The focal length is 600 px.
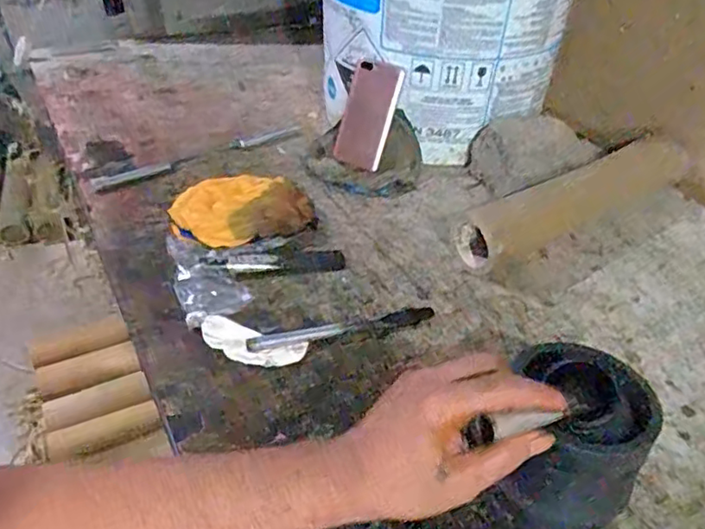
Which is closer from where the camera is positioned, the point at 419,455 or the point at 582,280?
the point at 419,455

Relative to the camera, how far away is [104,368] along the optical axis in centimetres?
108.0

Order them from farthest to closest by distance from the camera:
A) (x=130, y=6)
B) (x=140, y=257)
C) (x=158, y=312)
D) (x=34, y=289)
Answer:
1. (x=34, y=289)
2. (x=130, y=6)
3. (x=140, y=257)
4. (x=158, y=312)

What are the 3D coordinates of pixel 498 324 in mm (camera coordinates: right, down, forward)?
(149, 61, 613)

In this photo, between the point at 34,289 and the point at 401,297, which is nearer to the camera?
the point at 401,297

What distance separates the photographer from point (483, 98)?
0.806 m

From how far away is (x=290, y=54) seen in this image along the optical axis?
3.833 ft

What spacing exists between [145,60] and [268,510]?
3.277 feet

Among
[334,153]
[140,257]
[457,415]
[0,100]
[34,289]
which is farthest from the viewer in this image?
[34,289]

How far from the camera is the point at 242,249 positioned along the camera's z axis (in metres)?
0.660

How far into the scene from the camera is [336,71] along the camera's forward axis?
878 mm

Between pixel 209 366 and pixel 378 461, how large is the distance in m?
0.252

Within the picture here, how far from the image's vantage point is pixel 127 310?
1.926 feet

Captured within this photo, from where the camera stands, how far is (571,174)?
749 millimetres

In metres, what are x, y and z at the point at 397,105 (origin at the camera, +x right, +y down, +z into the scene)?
(0.061, -0.214, 0.807)

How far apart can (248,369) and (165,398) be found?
7.4 cm

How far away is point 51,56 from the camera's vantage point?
1.103m

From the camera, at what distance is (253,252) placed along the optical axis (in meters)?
0.659

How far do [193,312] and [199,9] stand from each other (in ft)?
2.825

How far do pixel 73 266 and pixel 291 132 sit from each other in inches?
32.74

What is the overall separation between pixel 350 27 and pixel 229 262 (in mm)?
380

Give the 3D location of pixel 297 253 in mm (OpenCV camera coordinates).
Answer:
(-61, -12, 666)

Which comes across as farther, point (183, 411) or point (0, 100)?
point (0, 100)
